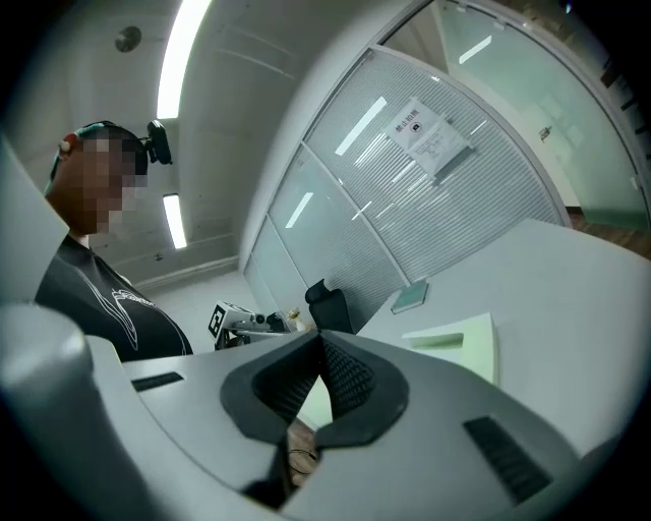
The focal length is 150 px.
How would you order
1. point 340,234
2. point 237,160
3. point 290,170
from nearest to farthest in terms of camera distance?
point 340,234
point 290,170
point 237,160

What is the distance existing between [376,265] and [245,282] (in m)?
3.527

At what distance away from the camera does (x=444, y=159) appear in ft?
2.266

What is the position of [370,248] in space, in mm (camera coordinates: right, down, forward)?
(379, -71, 1214)

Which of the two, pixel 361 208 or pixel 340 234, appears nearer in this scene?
pixel 361 208

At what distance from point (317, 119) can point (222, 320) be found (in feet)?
5.722

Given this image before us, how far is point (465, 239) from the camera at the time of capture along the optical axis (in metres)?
0.737

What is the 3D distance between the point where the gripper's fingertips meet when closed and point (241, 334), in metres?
0.183

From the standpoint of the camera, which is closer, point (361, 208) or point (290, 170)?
point (361, 208)

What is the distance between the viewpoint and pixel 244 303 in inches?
133.80

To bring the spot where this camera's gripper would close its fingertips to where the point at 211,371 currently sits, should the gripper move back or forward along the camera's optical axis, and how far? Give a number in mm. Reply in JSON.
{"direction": "back", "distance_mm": 55}

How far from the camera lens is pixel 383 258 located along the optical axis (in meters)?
1.155

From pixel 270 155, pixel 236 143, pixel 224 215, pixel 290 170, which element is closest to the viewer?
pixel 290 170

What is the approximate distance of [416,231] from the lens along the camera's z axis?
3.088 feet

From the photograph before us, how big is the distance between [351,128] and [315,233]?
3.378ft

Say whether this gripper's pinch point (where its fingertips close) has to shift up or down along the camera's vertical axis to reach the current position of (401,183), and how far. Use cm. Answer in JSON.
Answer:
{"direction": "up", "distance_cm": 55.5}

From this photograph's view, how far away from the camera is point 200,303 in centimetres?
290.5

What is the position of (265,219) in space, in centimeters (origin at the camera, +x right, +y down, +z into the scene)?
(-88.6, -58.6, 224.0)

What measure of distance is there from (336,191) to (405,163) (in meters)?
0.618

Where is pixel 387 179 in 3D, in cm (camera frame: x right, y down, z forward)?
(44.8, -55.4, 98.1)

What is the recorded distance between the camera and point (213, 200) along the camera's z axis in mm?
2708

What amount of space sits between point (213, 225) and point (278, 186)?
8.194 feet

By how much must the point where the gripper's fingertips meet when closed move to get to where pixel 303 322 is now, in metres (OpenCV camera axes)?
(-0.297, 0.916, 2.092)

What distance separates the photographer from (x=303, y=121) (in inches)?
51.44

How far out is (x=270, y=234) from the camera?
2261 mm

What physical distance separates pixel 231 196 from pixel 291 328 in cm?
293.7

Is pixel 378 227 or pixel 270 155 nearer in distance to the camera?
pixel 378 227
